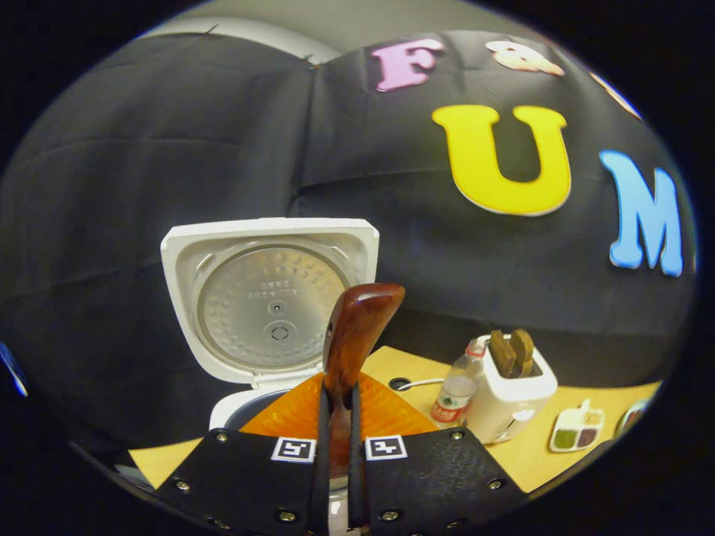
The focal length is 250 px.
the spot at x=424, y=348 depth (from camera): 61.6 cm
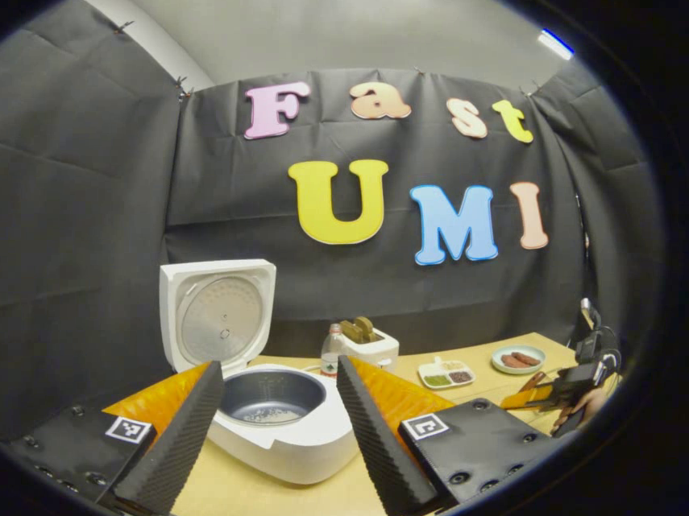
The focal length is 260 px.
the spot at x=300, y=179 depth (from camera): 88.6 cm
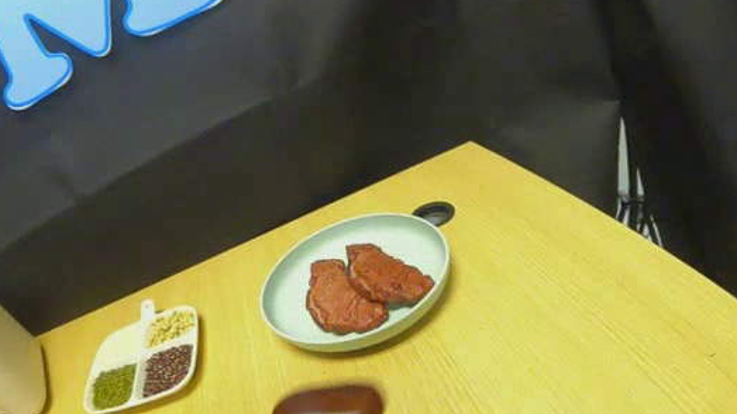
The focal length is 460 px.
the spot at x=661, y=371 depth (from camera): 24.3 cm
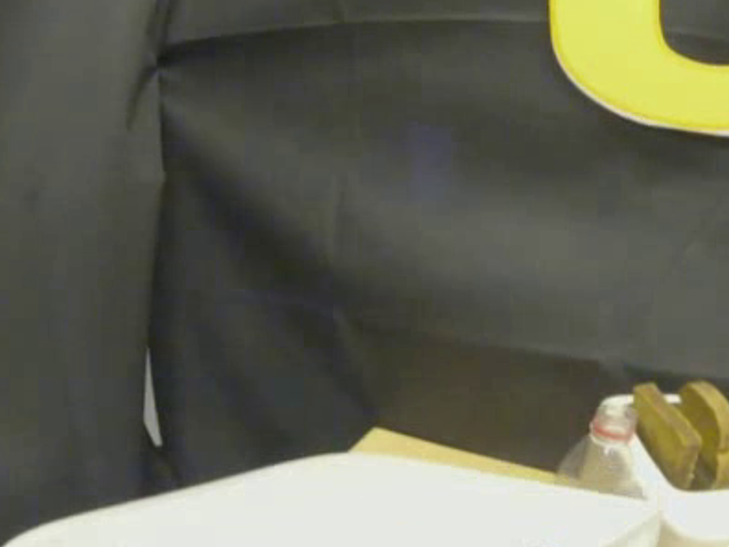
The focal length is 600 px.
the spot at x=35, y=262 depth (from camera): 66.7 cm
